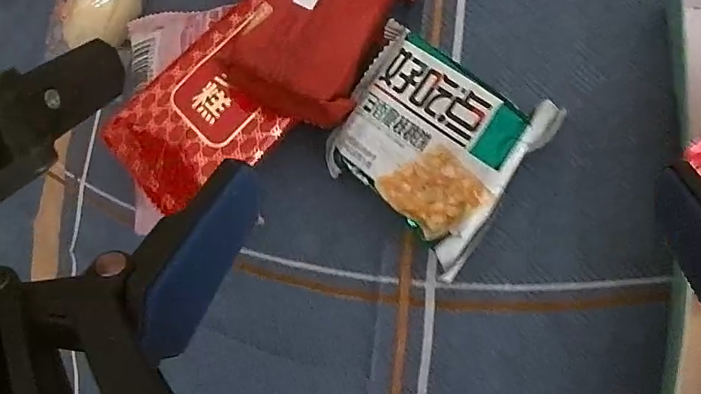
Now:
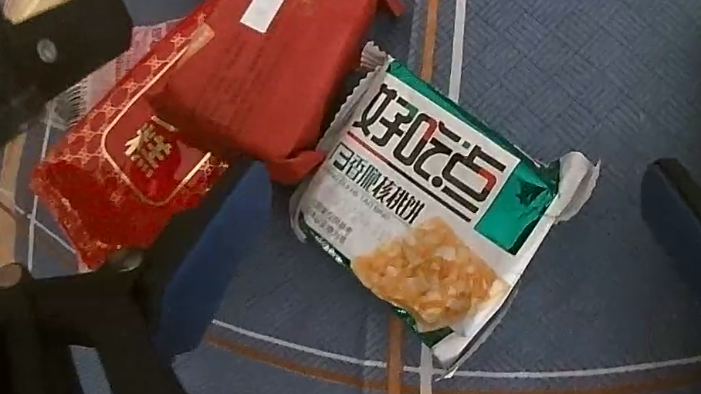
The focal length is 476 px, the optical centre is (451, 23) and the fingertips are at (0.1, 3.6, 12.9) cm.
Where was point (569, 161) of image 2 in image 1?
[541, 107]
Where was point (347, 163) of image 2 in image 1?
[373, 107]
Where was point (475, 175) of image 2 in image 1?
[469, 112]
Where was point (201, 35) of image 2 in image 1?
[261, 11]
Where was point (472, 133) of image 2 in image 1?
[468, 82]
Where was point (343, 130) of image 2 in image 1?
[371, 83]
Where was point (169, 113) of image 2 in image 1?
[235, 70]
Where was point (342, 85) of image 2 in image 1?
[370, 50]
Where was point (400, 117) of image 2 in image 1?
[414, 72]
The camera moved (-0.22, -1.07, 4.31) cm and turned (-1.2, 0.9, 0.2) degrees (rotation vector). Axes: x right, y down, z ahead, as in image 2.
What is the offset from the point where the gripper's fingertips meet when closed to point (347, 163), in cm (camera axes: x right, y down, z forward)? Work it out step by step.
Same point in image 1: (373, 107)
Lens distortion: small
With the camera's turn undone = (373, 107) rotated by (1.2, -0.9, -0.2) degrees = (366, 97)
Disparity in y = 97 - 163 = -66 px
Pixels from centre = 97 - 23 = 74 px
Depth = (focal length * move down - pixels from centre * move ahead) / disparity = (476 * (-1.07) - 74 * 4.31) / (-66) = (-509.32 - 318.94) / (-66) = -828.26 / (-66) = 12.5 cm
Right of the camera ≈ -2.9 cm
Down from the camera ≈ 3.9 cm
From the fingertips = (right, down, depth) - fingertips = (-2.9, 3.9, 12.5) - (0.1, 3.6, 12.9) = (-3.0, 0.3, -0.4) cm
Between the fingers? maybe
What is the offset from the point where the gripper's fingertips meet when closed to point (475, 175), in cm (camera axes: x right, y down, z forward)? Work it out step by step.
Same point in image 1: (469, 112)
Lens distortion: small
With the camera's turn undone = (469, 112) rotated by (1.2, -0.9, -0.2) degrees = (462, 102)
Disparity in y = 102 - 175 = -73 px
Pixels from centre = 102 - 23 = 79 px
Depth = (focal length * move down - pixels from centre * move ahead) / disparity = (476 * (-1.07) - 79 * 4.31) / (-73) = (-509.32 - 340.49) / (-73) = -849.81 / (-73) = 11.6 cm
Right of the camera = (x - centre x) * depth / focal length = (475 - 451) * 11.6 / 476 = 0.6 cm
Down from the camera = (y - centre y) * depth / focal length = (175 - 23) * 11.6 / 476 = 3.7 cm
From the fingertips = (right, down, depth) - fingertips = (0.6, 3.7, 11.6) - (0.1, 3.6, 12.9) = (0.5, 0.1, -1.3) cm
Between the fingers? yes
